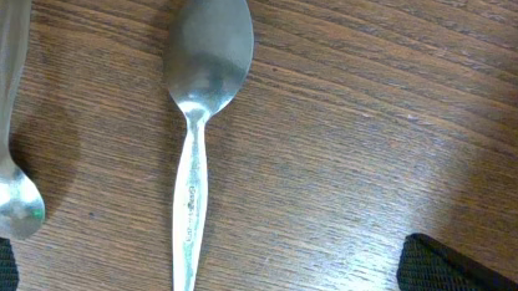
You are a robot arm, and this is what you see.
**Question:** Would you disagree or agree with calling it a mistake to say the small long-handled spoon at [8, 77] is left of the gripper from the camera's view?
**Answer:** disagree

**Question:** If the gripper's shell got scuffed by the small long-handled spoon at [8, 77], which side, right or left in the camera's view, would the scuff most likely be on?
**Answer:** left

